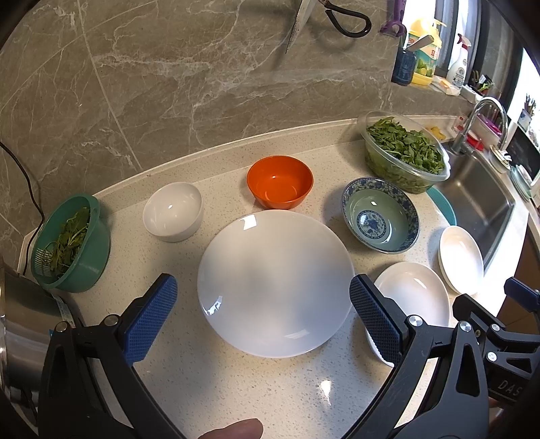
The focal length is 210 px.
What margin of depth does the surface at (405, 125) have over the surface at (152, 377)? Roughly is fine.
Around 26 centimetres deeper.
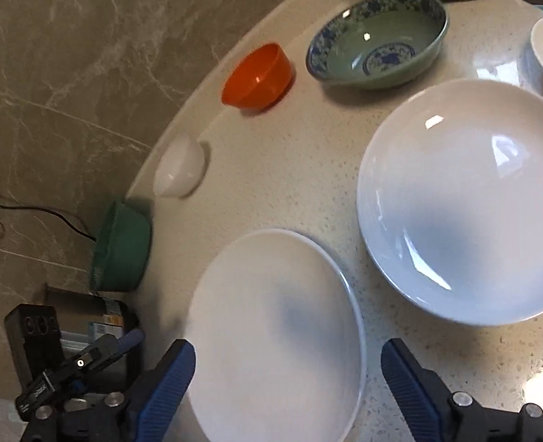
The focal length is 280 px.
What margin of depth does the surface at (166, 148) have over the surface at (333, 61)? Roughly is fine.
Around 25 centimetres deeper.
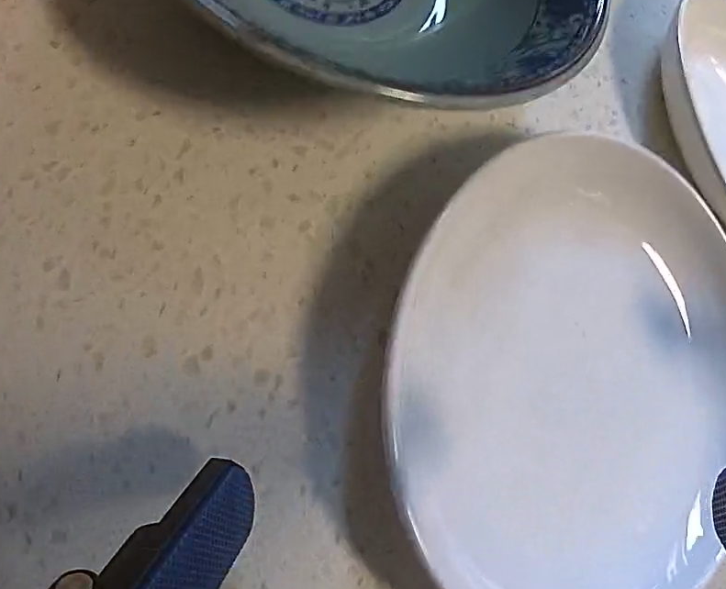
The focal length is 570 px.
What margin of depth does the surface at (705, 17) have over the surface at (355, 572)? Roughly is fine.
Around 10 centimetres deeper.
